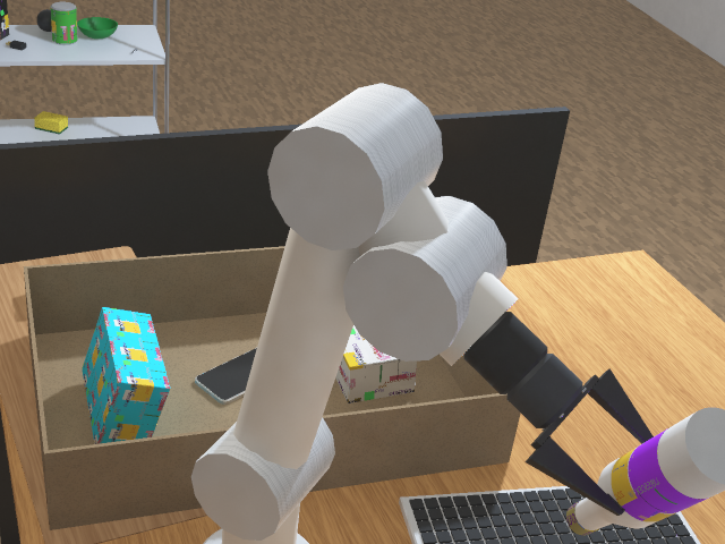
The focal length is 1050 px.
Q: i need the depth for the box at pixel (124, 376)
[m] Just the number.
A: 1.30
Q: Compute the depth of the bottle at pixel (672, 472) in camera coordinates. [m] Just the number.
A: 0.81
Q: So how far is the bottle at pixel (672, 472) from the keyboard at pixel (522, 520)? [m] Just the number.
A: 0.53
